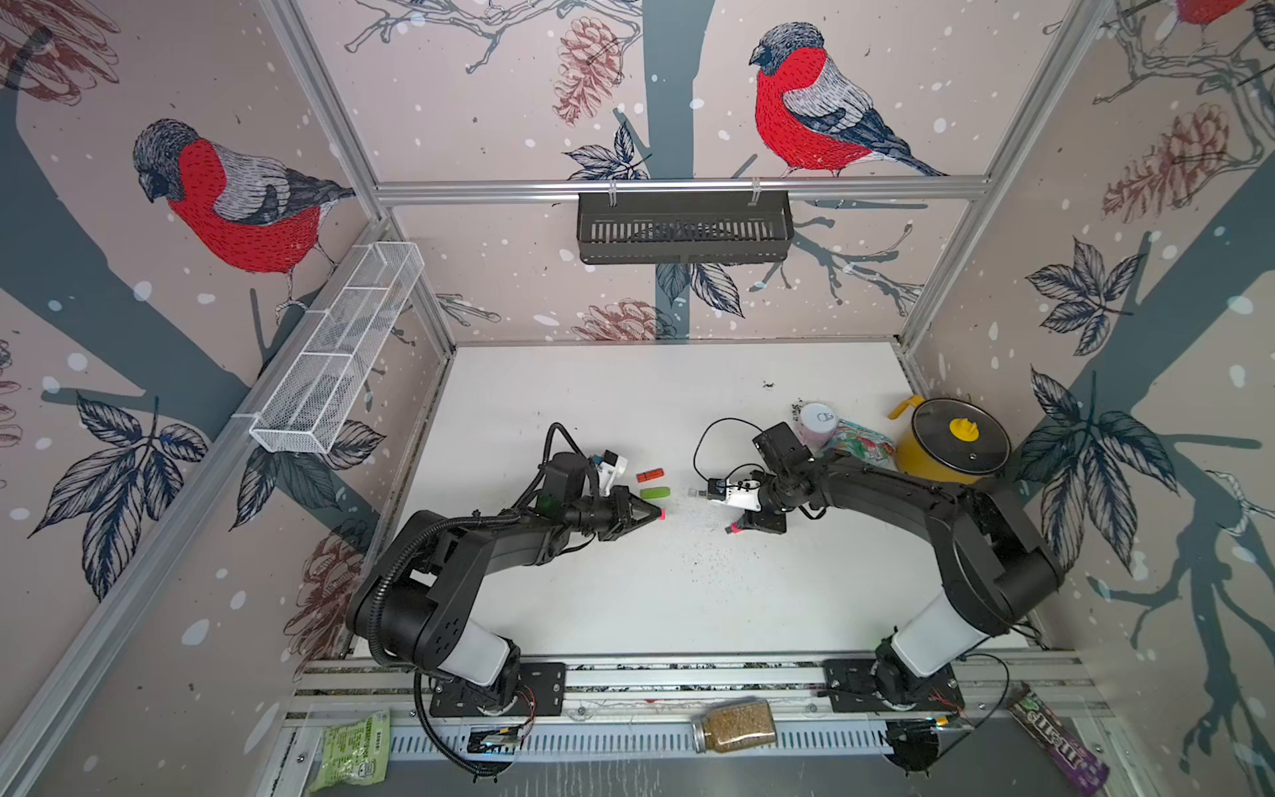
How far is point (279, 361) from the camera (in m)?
0.711
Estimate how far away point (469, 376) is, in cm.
120.5
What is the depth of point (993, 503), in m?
0.485
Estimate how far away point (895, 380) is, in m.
1.176
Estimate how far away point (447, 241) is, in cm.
105.5
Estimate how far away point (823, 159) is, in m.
0.934
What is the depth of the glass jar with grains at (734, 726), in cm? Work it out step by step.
Endpoints: (692, 726), (775, 726)
True span ≈ 11.7 cm
Apparent span = 775 − 692 = 83 px
Focal length ≈ 480 px
Distance from the camera = focal length × true span ÷ apparent span = 480 × 11.7 ÷ 83 = 67.7 cm
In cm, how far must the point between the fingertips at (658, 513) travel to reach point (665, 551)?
8.8
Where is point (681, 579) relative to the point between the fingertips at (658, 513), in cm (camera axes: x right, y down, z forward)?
4.2, 12.0, 0.4
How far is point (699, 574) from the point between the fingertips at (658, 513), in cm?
13.4
